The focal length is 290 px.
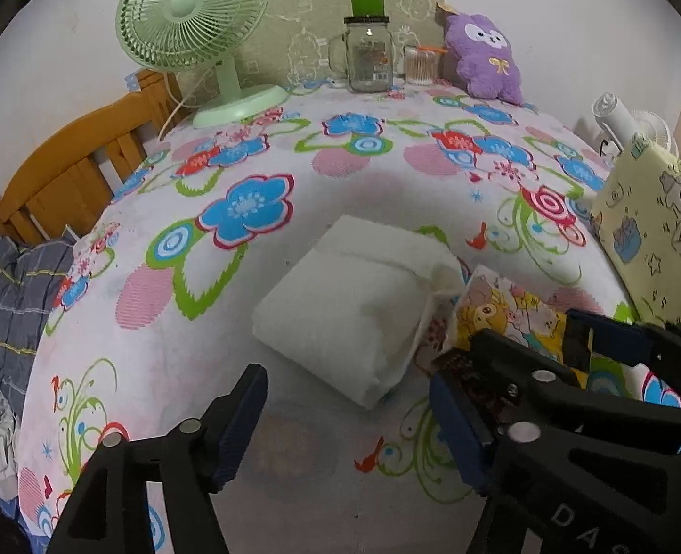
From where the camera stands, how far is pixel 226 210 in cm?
22.1

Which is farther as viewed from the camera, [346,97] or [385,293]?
[346,97]

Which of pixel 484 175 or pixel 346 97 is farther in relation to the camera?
pixel 346 97

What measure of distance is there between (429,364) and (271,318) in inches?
3.03

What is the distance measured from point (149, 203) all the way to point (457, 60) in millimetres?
568

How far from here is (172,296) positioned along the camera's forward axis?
169 millimetres

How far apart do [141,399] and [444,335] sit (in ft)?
0.558

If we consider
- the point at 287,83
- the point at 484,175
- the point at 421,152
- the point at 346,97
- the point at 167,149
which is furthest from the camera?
the point at 287,83

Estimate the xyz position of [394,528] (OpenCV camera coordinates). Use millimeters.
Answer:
(21, 100, 82)

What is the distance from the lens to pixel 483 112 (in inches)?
13.55

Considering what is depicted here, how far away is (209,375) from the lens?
0.133 meters

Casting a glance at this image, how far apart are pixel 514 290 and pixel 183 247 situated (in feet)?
0.716

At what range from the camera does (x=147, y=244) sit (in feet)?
0.684

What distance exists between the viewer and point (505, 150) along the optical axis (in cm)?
26.1

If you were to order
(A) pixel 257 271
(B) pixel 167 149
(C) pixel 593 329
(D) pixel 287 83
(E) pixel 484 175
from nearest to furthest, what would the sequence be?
(C) pixel 593 329, (A) pixel 257 271, (E) pixel 484 175, (B) pixel 167 149, (D) pixel 287 83

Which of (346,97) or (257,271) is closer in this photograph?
(257,271)

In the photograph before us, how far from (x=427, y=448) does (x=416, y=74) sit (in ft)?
1.876

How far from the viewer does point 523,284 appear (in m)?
0.151

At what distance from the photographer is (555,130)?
1.059 feet

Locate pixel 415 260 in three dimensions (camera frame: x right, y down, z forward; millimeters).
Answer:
(34, -8, 130)

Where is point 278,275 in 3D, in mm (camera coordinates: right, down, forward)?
(-37, -1, 171)

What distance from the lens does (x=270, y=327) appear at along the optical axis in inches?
5.10

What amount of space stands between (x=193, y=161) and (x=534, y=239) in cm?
36.0
